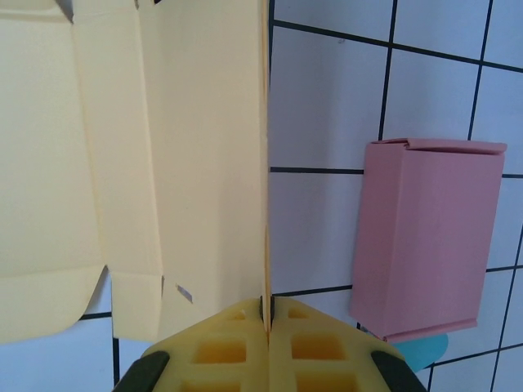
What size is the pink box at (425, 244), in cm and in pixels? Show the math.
True size ≈ 15.5 cm
Edge pixels: (415, 338), (437, 139)
Size in the image = √((437 − 415)² + (338 − 139)²) = 200 px
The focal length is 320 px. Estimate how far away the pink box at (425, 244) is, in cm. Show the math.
Depth = focal length × true size / size in the image = 320 × 15.5 / 200 = 24.8 cm
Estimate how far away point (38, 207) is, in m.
0.18
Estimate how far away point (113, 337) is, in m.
0.21
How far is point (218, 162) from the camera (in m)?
0.13
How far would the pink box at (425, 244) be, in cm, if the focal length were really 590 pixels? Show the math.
Depth = focal length × true size / size in the image = 590 × 15.5 / 200 = 45.7 cm
